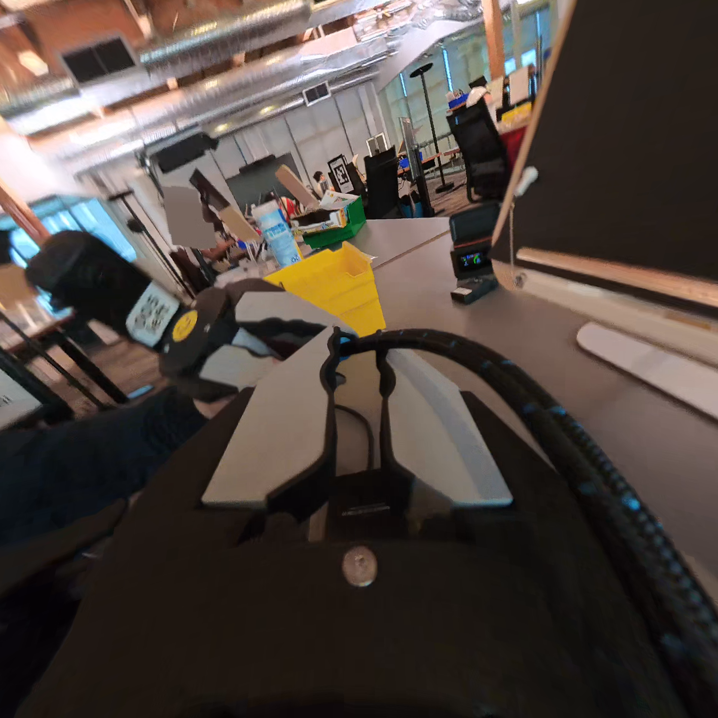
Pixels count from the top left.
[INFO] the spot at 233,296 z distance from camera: 22.0 cm.
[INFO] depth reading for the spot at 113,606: 4.8 cm.
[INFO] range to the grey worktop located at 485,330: 35.3 cm.
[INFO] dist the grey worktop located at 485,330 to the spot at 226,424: 33.3 cm.
